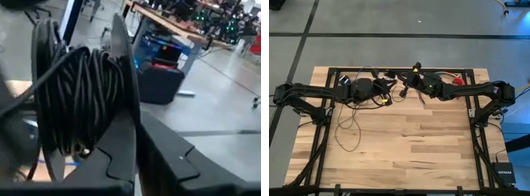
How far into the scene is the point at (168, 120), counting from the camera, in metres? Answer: around 2.74 m
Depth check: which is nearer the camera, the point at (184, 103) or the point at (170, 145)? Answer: the point at (170, 145)
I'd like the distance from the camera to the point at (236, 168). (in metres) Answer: around 2.45 m
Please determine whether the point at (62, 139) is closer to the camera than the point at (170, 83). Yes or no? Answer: yes
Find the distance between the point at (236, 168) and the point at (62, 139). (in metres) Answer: around 2.57 m
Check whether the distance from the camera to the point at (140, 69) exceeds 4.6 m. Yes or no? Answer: no
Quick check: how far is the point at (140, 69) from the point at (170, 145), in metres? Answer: around 2.77 m
